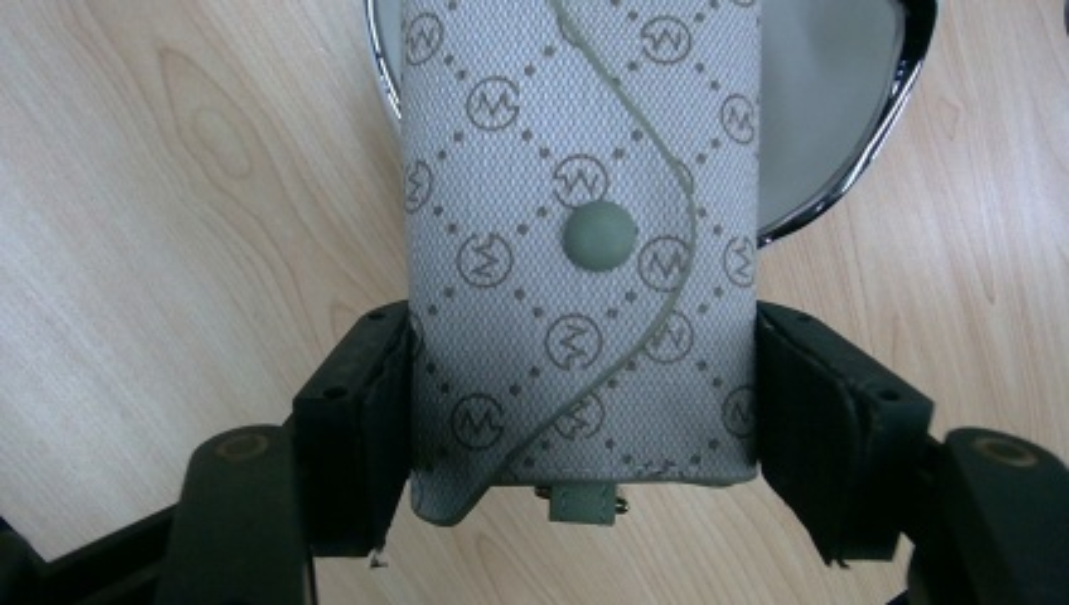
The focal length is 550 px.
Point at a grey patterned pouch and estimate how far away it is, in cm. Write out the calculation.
Position in the image: (583, 253)
Opposite edges: (412, 262), (752, 262)
Apparent size = 752 - 412 = 340 px
Physical size ≈ 4.8 cm
Distance from the camera = focal length × physical size / apparent size = 550 × 4.8 / 340 = 7.8 cm
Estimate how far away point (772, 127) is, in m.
0.149
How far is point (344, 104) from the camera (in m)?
0.189
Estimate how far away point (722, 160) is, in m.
0.076
